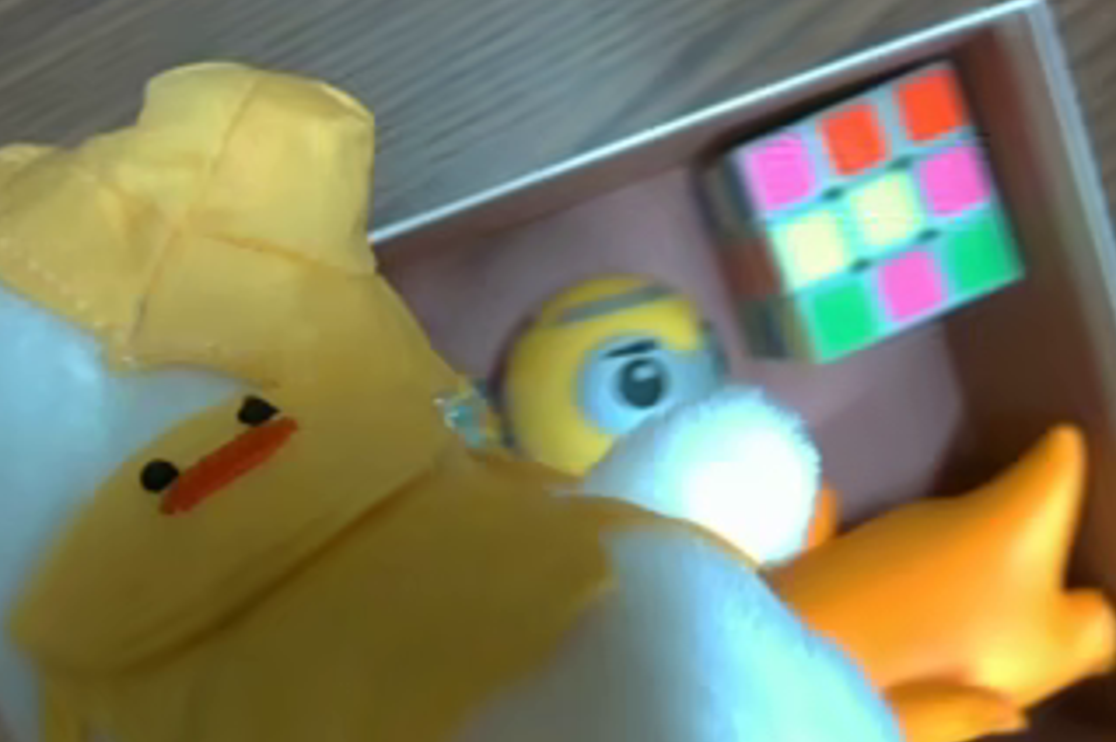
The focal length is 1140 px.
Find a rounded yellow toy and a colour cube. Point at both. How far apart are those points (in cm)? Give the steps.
Rounded yellow toy: at (617, 358), depth: about 27.7 cm
Colour cube: at (848, 201), depth: about 27.4 cm
Difference in the image plane: about 6.7 cm
Depth difference = 27.7 - 27.4 = 0.3 cm
Total distance = sqrt(difference in the image plane^2 + depth difference^2) = sqrt(6.7^2 + 0.3^2) = 6.7 cm
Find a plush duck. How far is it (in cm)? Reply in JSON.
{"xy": [547, 719], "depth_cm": 8.0}
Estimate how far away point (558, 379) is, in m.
0.280
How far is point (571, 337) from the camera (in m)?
0.281
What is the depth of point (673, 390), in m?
0.279
